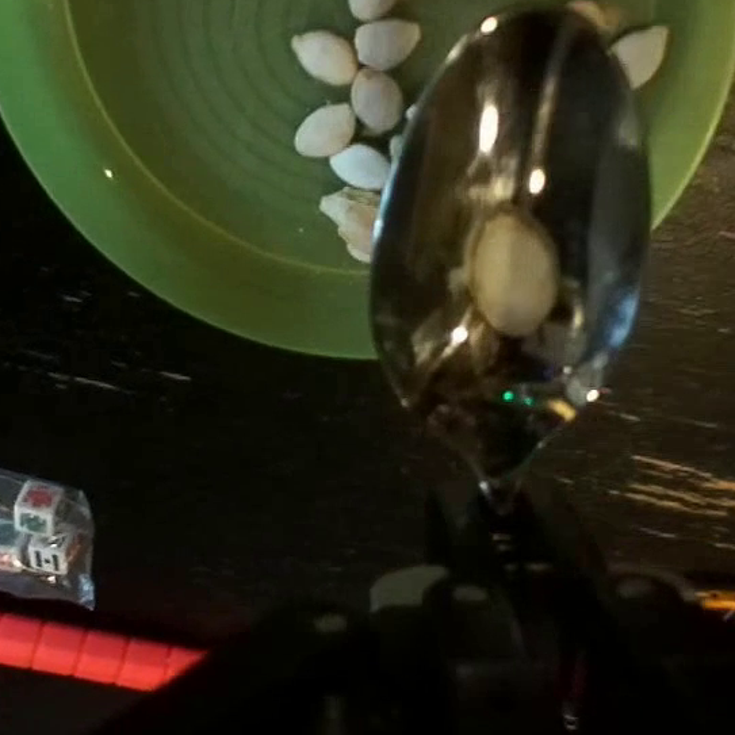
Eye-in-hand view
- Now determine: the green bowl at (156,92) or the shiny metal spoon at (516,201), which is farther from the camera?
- the green bowl
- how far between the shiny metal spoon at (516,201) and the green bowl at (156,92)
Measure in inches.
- ~6.4 inches
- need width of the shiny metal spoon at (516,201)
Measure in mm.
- ~39 millimeters
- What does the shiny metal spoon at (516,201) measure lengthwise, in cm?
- ~6.7 centimeters
